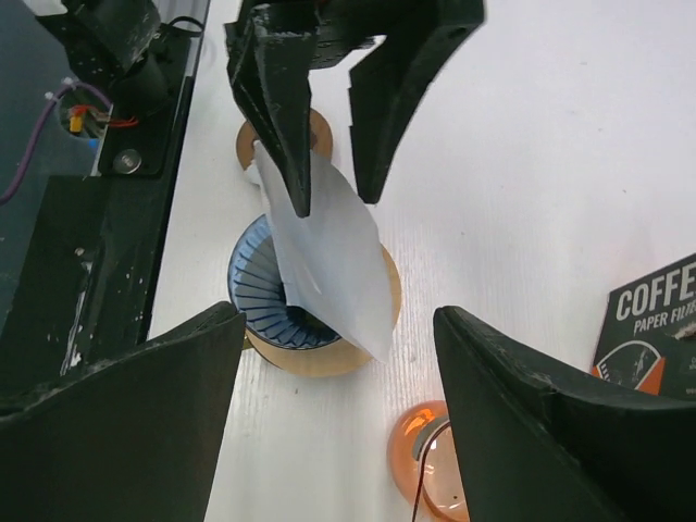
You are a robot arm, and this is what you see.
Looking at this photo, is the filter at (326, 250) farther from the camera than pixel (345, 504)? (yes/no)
No
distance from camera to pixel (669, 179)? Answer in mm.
About 438 mm
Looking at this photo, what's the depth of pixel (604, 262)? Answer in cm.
About 41.1 cm
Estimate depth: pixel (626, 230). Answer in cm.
About 42.1 cm
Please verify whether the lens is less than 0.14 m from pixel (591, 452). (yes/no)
Yes
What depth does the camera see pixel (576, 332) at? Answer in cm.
About 39.0 cm
